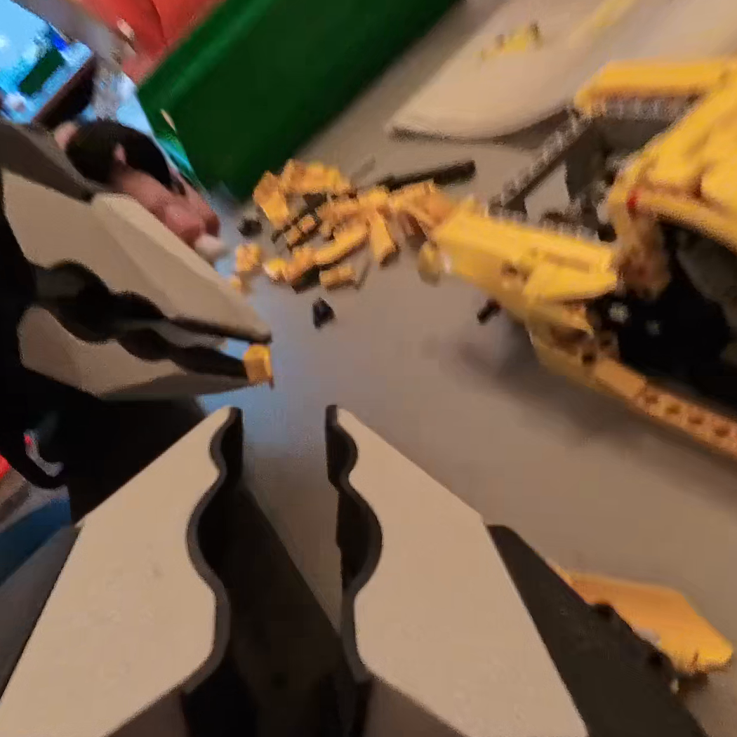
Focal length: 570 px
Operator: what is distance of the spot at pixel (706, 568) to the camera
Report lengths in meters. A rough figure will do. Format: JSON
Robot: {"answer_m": 0.17}
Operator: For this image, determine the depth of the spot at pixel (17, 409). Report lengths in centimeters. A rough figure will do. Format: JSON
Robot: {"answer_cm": 34}
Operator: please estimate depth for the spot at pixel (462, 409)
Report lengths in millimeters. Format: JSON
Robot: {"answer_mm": 256}
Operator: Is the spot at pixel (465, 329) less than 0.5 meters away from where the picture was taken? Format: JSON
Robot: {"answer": true}
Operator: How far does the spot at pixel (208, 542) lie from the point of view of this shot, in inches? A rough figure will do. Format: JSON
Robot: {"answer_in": 4}
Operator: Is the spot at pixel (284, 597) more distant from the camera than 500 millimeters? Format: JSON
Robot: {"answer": false}
